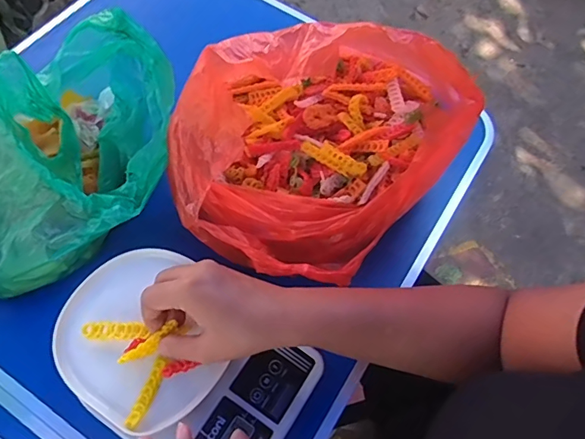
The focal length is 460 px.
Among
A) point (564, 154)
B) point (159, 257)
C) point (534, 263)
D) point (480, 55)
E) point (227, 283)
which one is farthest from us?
point (480, 55)

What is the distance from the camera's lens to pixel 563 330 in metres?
0.33

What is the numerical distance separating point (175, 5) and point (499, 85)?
116.7 cm

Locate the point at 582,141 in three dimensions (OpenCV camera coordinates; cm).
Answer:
(90.1, -24.1, 144.1)

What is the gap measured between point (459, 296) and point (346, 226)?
4.74 inches

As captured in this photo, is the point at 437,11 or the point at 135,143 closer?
the point at 135,143

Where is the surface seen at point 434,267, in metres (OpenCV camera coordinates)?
(0.379, 0.129, 1.234)

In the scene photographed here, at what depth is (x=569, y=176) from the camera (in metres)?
1.37

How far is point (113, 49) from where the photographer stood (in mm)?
514

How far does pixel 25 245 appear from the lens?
1.456 ft

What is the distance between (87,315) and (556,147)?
1.45 m

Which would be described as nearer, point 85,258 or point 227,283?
point 227,283

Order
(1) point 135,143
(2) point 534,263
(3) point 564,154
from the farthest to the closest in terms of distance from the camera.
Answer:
1. (3) point 564,154
2. (2) point 534,263
3. (1) point 135,143

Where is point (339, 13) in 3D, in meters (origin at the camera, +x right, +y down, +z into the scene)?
(0.168, -0.741, 1.673)

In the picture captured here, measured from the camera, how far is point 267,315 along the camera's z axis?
37.1 cm

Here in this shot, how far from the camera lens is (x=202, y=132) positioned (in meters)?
0.43

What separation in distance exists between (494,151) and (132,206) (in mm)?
1218

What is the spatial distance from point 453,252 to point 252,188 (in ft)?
3.03

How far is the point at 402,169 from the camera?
1.607 ft

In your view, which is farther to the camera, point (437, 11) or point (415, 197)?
point (437, 11)

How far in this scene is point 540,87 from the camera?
5.019ft

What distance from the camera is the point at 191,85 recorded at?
41.6 centimetres

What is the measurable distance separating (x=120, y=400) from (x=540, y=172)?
1.35m
